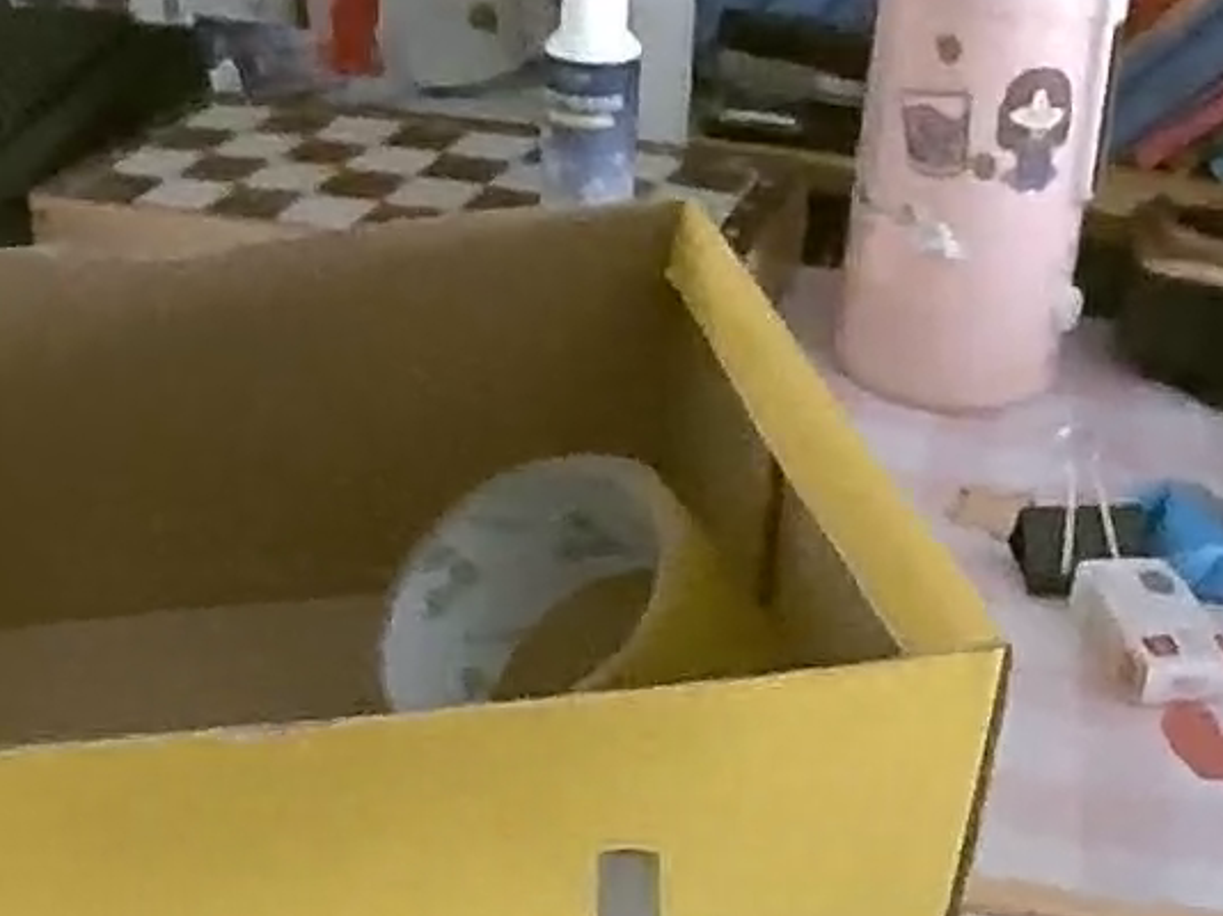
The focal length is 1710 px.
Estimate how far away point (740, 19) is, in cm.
71.9
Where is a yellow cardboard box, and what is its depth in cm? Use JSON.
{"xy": [21, 839], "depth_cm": 25.3}
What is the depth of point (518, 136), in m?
0.696
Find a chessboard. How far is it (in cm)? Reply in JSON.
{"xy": [239, 168], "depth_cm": 65.9}
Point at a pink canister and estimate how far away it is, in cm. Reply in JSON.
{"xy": [988, 65], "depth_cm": 53.9}
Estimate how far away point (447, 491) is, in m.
0.472
